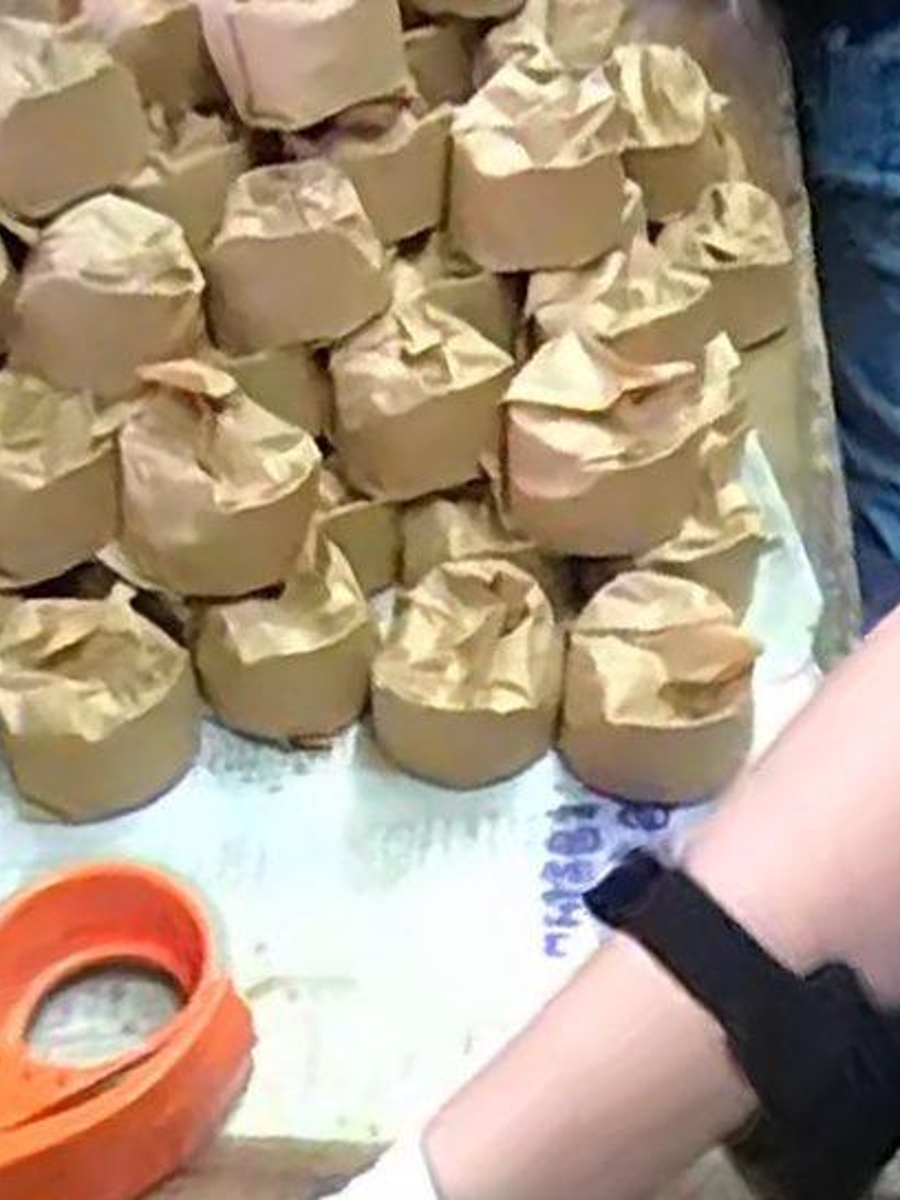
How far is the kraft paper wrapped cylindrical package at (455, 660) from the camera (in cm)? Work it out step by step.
Endpoints: (466, 558), (466, 790)
Actual size ≈ 9.2 cm
Apparent size = 790 - 558 = 232 px
Focal length ≈ 1570 px
Distance from the camera = focal length × actual size / apparent size = 1570 × 9.2 / 232 = 62.3 cm
